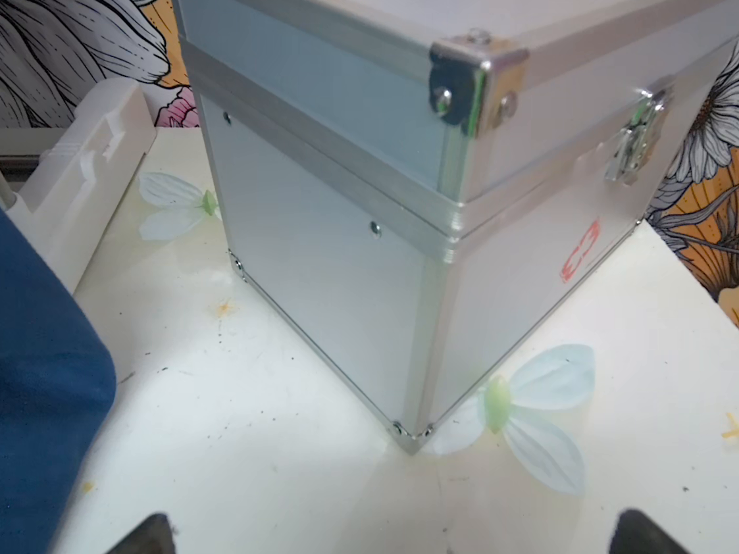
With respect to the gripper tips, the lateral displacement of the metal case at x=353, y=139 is 1.3 cm left.
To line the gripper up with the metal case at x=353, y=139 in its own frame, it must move 6.3 cm up.
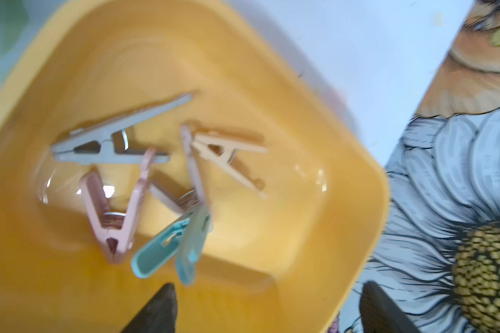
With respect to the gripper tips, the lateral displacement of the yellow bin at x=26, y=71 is 8.0 cm left.
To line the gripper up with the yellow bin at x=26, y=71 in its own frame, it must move 7.0 cm up.
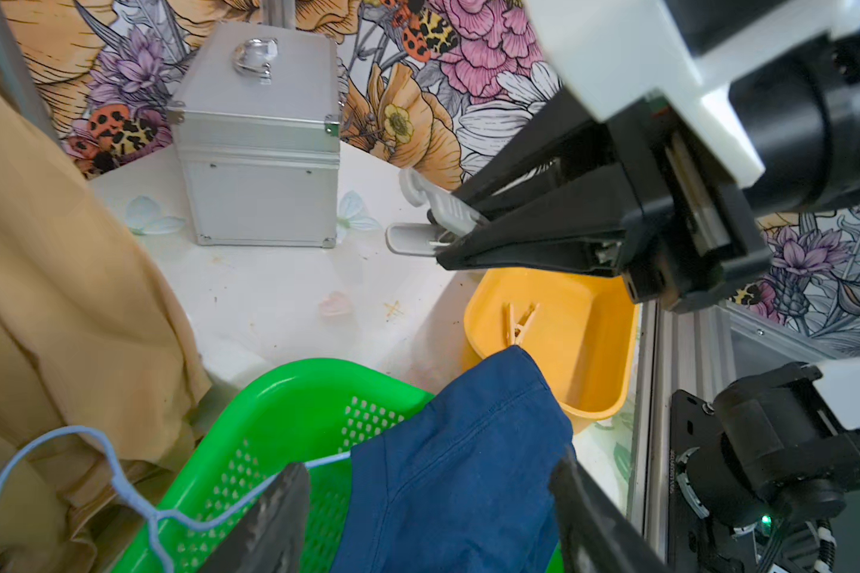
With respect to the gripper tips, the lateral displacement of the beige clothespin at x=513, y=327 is 9.0 cm right.
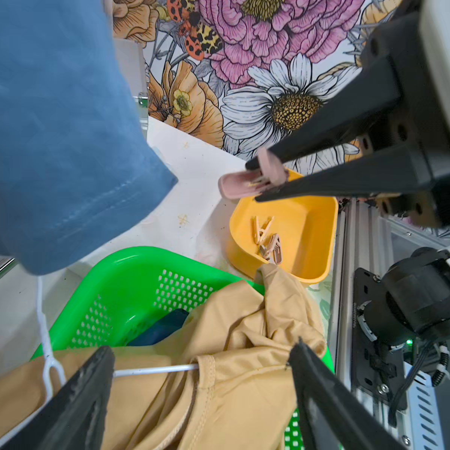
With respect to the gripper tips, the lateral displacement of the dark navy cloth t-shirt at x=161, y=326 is 5.2 cm left.
